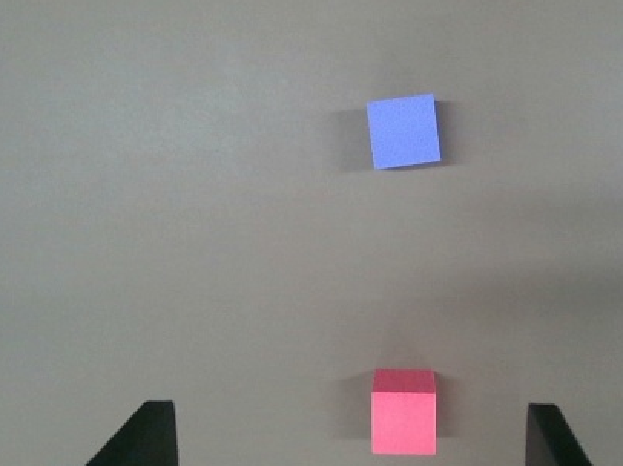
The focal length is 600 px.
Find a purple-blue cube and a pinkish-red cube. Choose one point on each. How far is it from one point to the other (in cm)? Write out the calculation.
Purple-blue cube: pixel (402, 132), depth: about 53.3 cm
Pinkish-red cube: pixel (402, 411), depth: about 55.9 cm
Offset in the image plane: about 25.9 cm
Depth offset = 55.9 - 53.3 = 2.6 cm
Distance = sqrt(offset in the image plane^2 + depth offset^2) = sqrt(25.9^2 + 2.6^2) = 26.0 cm
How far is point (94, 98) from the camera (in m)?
0.59
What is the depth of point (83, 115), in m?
0.59
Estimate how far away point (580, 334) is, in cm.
60.5
